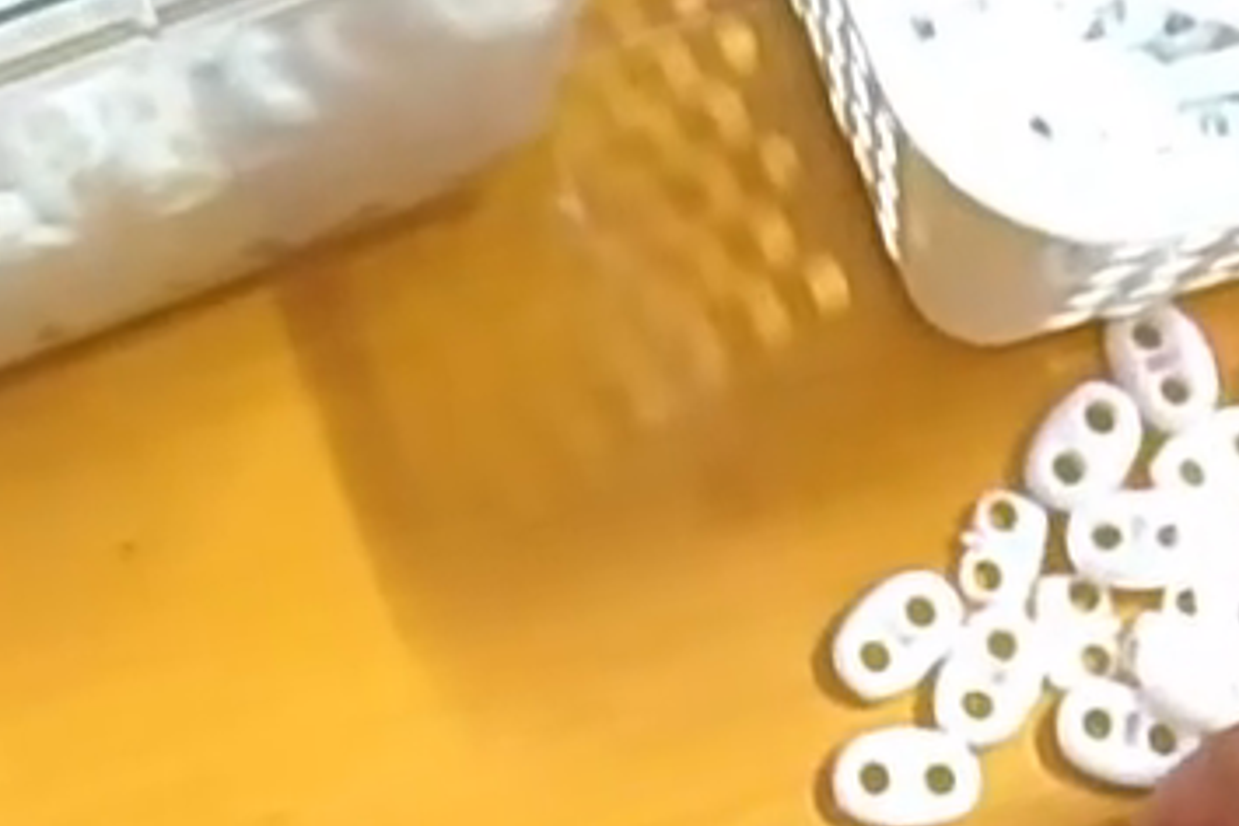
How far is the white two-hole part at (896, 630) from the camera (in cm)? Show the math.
Opposite edges: (950, 581), (842, 690)
Physical span ≈ 2.4 cm
Span in the image = √((950 - 842)² + (690 - 581)²) = 153 px
Focal length ≈ 2320 px
Distance from the camera = focal length × physical span / span in the image = 2320 × 2.4 / 153 = 36.4 cm
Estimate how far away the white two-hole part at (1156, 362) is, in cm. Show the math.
Opposite edges: (1137, 313), (1191, 421)
Physical span ≈ 2.0 cm
Span in the image = √((1191 - 1137)² + (421 - 313)²) = 121 px
Distance from the camera = focal length × physical span / span in the image = 2320 × 2.0 / 121 = 38.3 cm
